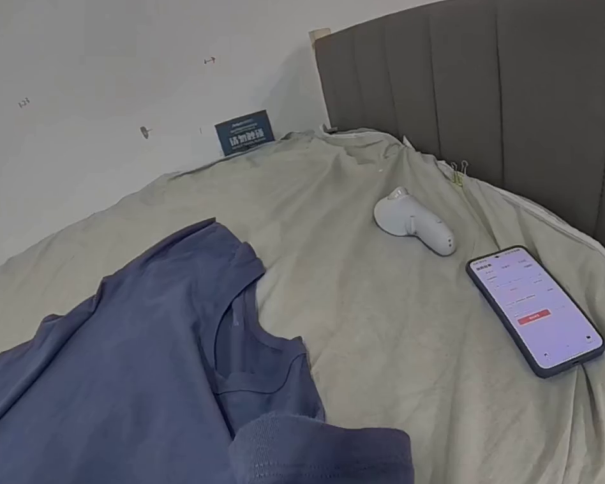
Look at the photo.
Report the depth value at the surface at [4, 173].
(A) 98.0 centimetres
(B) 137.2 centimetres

(A) 98.0 centimetres

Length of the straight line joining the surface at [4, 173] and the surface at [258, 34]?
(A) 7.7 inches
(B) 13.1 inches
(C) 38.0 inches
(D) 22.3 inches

(C) 38.0 inches

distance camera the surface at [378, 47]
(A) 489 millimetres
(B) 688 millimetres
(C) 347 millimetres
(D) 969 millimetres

(B) 688 millimetres

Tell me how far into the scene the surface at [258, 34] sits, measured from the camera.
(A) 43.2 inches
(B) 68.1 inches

(A) 43.2 inches

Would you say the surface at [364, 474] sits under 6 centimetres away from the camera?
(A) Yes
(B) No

(B) No

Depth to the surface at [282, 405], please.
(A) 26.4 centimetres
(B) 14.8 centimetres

(A) 26.4 centimetres

